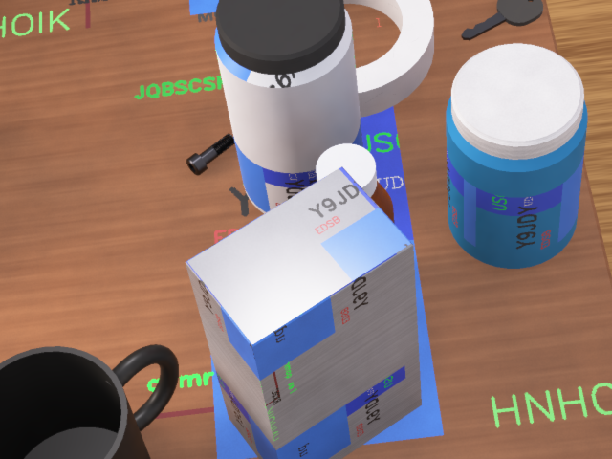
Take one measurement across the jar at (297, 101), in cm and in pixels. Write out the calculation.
Actual span ≈ 7.2 cm
Edges: (227, 108), (358, 96)
Apparent span = sqrt((358 - 227)^2 + (108 - 96)^2) = 132 px
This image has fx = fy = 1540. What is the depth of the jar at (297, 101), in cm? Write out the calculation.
Depth = focal length * actual span / apparent span = 1540 * 7.2 / 132 = 84.0 cm
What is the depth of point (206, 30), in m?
0.996
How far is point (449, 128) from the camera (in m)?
0.809
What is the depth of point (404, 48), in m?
0.941
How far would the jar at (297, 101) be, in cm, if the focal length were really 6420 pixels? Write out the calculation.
Depth = focal length * actual span / apparent span = 6420 * 7.2 / 132 = 350.2 cm
